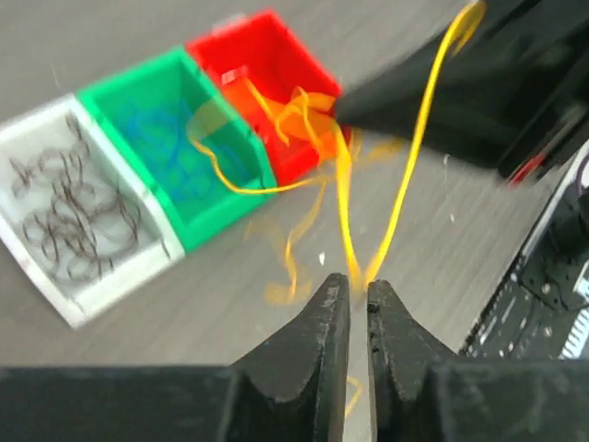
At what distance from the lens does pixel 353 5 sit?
0.738 m

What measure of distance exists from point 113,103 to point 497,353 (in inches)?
20.10

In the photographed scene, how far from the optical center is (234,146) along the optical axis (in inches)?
22.45

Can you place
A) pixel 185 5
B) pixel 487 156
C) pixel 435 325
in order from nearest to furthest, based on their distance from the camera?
1. pixel 487 156
2. pixel 435 325
3. pixel 185 5

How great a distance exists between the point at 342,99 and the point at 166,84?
40.0 centimetres

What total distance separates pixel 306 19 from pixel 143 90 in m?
0.274

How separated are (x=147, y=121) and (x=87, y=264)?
0.173 m

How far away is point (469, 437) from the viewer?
0.101ft

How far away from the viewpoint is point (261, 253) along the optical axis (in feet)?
1.887

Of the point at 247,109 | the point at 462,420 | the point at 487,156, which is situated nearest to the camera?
the point at 462,420

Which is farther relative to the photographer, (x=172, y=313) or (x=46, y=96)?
(x=46, y=96)

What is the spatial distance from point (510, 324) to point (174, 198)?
1.391ft

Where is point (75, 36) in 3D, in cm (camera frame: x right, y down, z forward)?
(-25.6, -21.8, 63.3)

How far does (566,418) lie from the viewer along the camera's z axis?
1.18 inches

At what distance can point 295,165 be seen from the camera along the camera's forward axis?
57.2cm

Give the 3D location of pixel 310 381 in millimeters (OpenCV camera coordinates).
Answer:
(2, 22, 70)

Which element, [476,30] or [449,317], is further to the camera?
[449,317]

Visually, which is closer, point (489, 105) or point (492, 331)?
point (489, 105)

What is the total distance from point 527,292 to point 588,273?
0.107 m

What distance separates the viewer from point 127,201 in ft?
1.735

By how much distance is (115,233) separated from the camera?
21.49 inches

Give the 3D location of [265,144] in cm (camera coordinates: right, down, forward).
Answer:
(-2.8, -8.1, 54.2)

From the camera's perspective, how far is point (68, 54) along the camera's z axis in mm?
623
